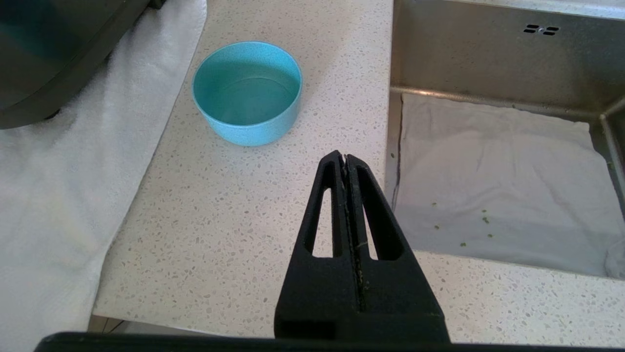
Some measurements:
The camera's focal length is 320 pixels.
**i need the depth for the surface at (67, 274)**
296 millimeters, roughly.

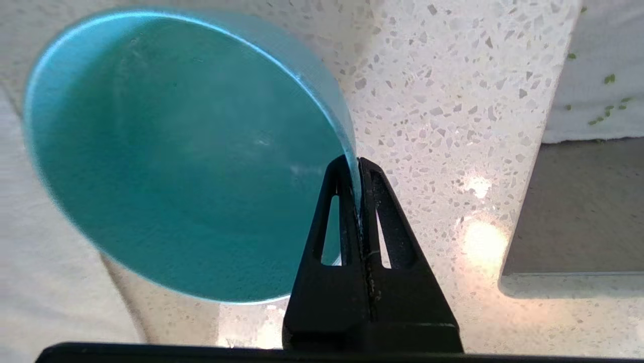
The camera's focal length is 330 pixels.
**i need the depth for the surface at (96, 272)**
212 millimeters, roughly.

